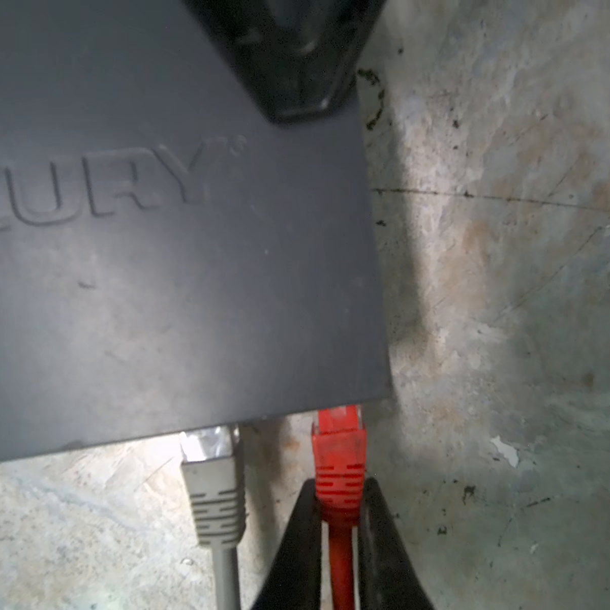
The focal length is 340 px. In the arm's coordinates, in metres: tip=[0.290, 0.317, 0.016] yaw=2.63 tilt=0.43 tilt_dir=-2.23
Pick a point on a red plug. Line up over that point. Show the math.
Red plug: pixel (339, 433)
Going straight down, the gripper lands at: (332, 478)
Offset right in the picture ~ 0.001 m
Offset up in the picture ~ 0.019 m
Picture right, in the arm's axes = (cos(yaw), sin(yaw)) = (cos(2.63), sin(2.63)) = (-0.872, 0.490)
Picture up, in the arm's axes = (-sin(yaw), cos(yaw)) = (-0.490, -0.872)
Move = offset right * picture right + offset up * picture up = 0.001 * (-0.872, 0.490) + 0.019 * (-0.490, -0.872) = (-0.010, -0.016) m
Target = tip + move = (0.290, 0.317) + (-0.010, -0.016) = (0.280, 0.301) m
Distance to move = sqrt((-0.010)**2 + (-0.016)**2) = 0.019 m
Lined up to begin with (within 0.02 m)? 0.019 < 0.02, so yes
